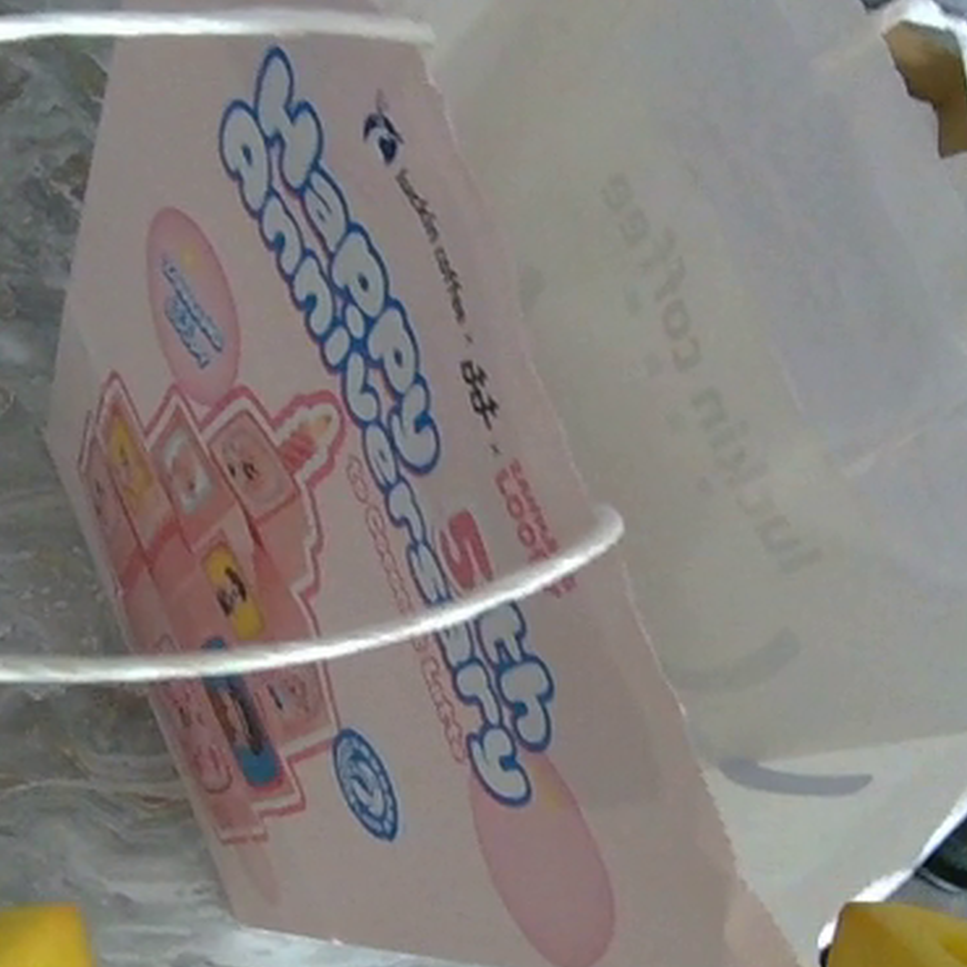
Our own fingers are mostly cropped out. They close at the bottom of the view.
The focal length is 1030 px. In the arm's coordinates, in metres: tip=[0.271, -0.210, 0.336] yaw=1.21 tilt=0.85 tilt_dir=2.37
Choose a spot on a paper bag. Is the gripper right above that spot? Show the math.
Paper bag: pixel (720, 474)
Going straight down, the gripper lands at: (101, 926)
Gap right in the picture ~ 0.114 m
Gap up in the picture ~ 0.107 m
Picture right, in the arm's axes = (cos(yaw), sin(yaw)) = (cos(1.21), sin(1.21)) = (0.353, 0.936)
Picture up, in the arm's axes = (-sin(yaw), cos(yaw)) = (-0.936, 0.353)
Move = gap right * picture right + gap up * picture up = 0.114 * (0.353, 0.936) + 0.107 * (-0.936, 0.353) = (-0.060, 0.144) m
New position = tip + move = (0.271, -0.210) + (-0.060, 0.144) = (0.211, -0.066) m
Length of the move = sqrt((-0.060)**2 + 0.144**2) = 0.156 m
Lined up (within 0.02 m)? 0.156 >= 0.02, so no
